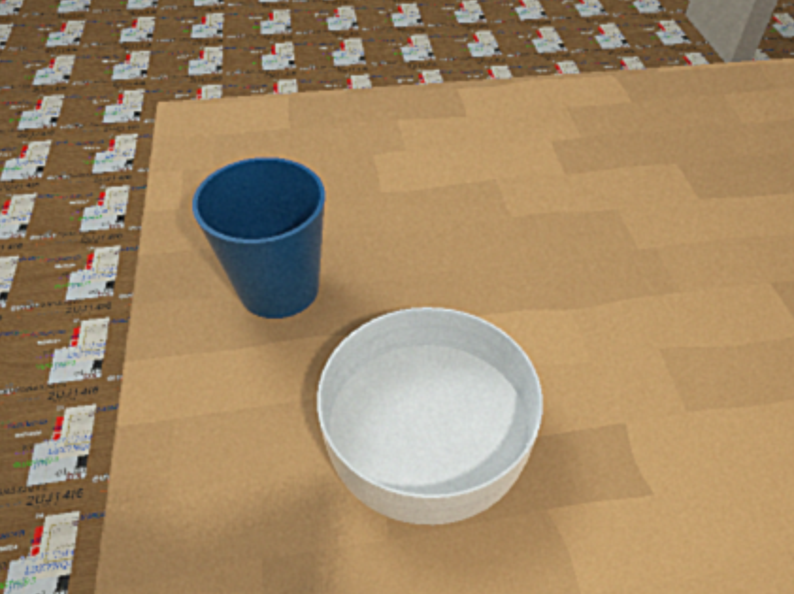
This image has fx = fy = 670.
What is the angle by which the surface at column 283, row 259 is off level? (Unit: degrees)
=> roughly 82 deg
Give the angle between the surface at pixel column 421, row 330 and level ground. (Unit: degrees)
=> roughly 87 deg
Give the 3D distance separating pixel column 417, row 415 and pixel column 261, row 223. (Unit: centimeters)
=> roughly 17.9 centimetres
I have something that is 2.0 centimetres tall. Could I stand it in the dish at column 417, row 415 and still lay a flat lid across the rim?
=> yes
